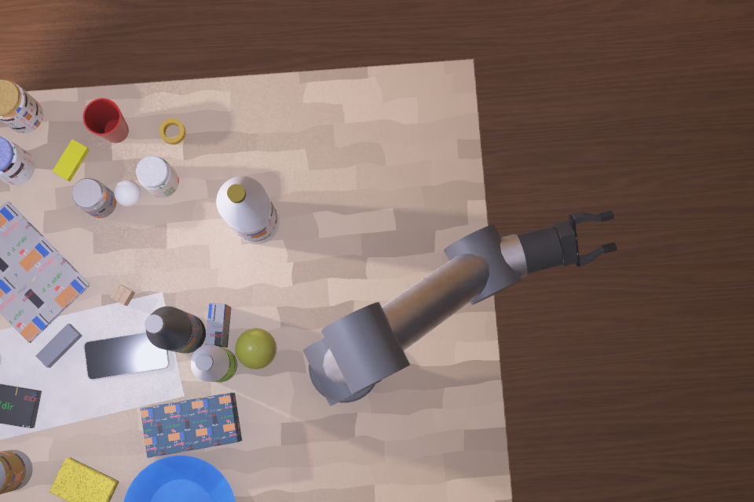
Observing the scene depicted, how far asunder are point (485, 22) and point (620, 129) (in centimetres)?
46.6

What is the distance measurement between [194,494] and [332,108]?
0.787m

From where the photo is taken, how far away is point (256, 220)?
1870 millimetres

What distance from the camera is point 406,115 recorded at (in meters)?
2.134

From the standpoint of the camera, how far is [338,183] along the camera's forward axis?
2117 mm

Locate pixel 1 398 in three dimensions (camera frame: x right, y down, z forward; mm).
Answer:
(-704, 276, 2036)

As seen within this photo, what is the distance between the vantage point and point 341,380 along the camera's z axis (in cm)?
183.1

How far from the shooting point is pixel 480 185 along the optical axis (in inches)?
83.30

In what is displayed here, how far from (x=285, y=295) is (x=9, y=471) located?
58.9cm

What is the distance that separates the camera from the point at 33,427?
2.049m

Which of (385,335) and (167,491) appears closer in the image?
(385,335)

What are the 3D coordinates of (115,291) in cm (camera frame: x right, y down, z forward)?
(-49.7, 7.7, 205.9)

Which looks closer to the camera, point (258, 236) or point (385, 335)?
point (385, 335)

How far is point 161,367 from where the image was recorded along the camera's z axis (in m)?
2.063

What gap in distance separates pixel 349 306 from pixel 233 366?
0.248m

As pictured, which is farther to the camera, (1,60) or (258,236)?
(1,60)

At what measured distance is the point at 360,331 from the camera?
1.655 m

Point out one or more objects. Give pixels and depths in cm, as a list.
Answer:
- box (191, 424): 199.3 cm
- jar (157, 176): 201.0 cm
